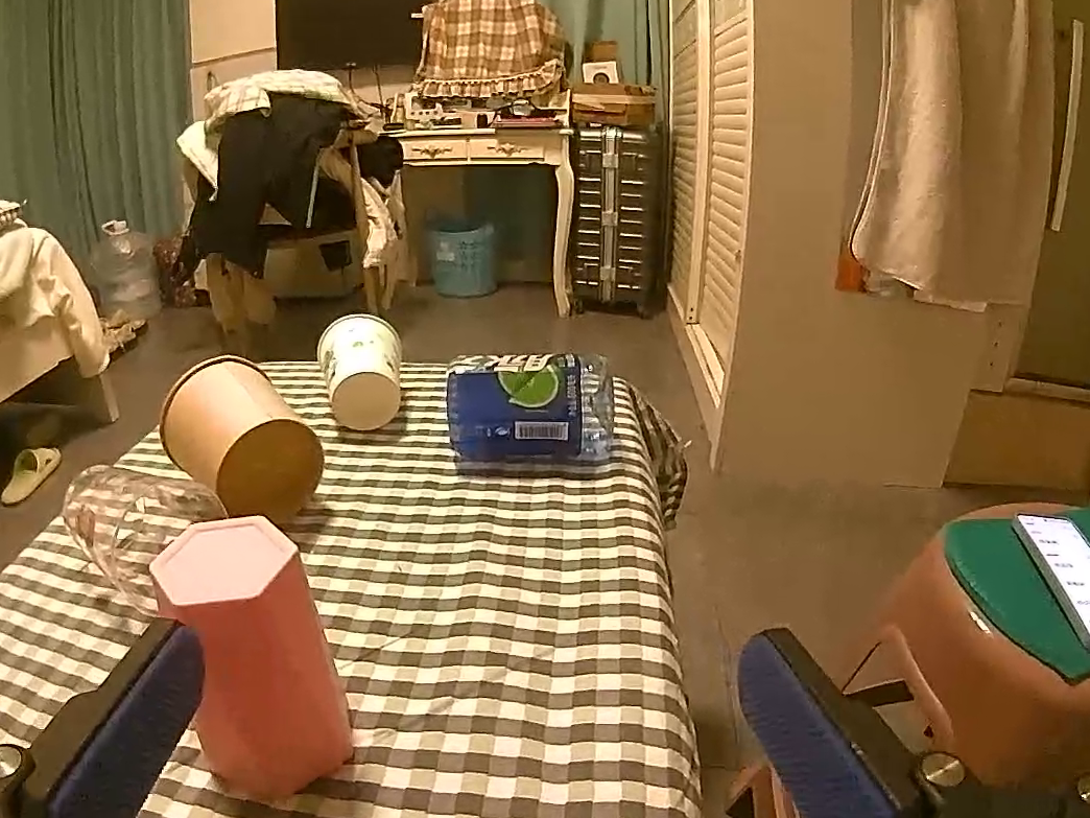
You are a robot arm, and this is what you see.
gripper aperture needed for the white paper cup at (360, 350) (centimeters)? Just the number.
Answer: 6.1
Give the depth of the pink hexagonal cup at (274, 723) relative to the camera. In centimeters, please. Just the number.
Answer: 20.7
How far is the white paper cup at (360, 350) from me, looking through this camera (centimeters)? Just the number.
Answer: 49.4
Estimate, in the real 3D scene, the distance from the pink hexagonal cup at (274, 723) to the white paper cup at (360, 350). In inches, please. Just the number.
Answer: 13.2
